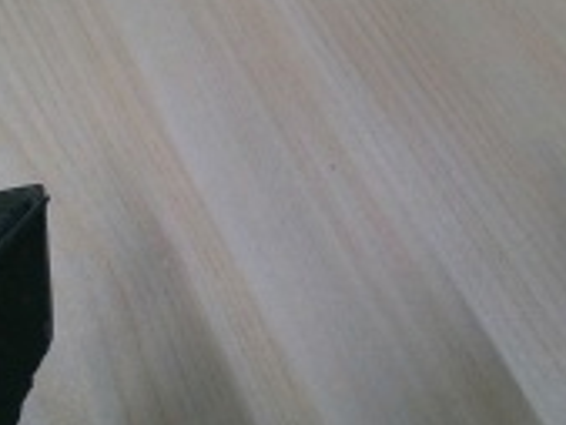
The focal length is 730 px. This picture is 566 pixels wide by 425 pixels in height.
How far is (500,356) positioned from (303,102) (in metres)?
0.060

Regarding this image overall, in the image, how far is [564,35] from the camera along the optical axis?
15.2 centimetres

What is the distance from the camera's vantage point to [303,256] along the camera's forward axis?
0.434 ft

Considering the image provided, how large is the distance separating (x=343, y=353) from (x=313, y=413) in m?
0.011

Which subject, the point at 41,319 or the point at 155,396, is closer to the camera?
the point at 41,319

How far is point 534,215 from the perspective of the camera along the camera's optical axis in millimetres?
136

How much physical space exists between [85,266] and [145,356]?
20mm

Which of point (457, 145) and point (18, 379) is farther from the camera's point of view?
point (457, 145)

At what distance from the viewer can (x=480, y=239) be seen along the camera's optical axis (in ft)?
0.440

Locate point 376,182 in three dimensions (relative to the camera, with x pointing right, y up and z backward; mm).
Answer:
(18, 6, -138)

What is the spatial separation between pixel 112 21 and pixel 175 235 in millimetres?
51

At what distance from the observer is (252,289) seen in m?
0.130

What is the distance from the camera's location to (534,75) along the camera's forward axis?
0.148m

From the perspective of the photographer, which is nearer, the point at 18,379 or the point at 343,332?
the point at 18,379

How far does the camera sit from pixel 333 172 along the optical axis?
13.9cm

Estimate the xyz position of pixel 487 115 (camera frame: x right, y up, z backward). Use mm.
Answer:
(40, 19, -144)

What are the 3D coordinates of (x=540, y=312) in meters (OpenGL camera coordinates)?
(0.045, -0.017, -0.129)

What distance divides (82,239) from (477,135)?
0.078m

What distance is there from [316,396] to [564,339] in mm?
44

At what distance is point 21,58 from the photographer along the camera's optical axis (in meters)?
0.147

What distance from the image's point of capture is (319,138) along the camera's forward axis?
5.57 inches
